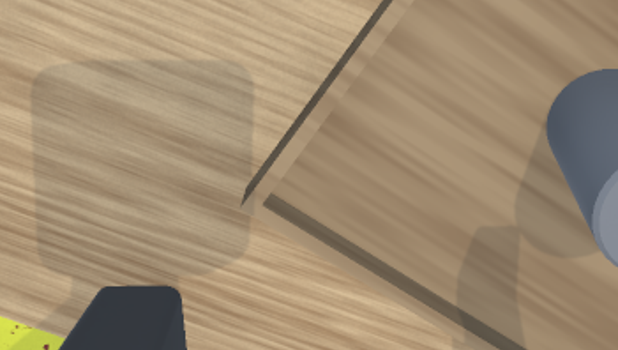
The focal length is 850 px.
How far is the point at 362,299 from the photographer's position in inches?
9.28

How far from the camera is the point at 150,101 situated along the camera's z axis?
0.214m

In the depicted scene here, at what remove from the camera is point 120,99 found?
0.702 ft

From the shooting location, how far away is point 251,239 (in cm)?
22.9
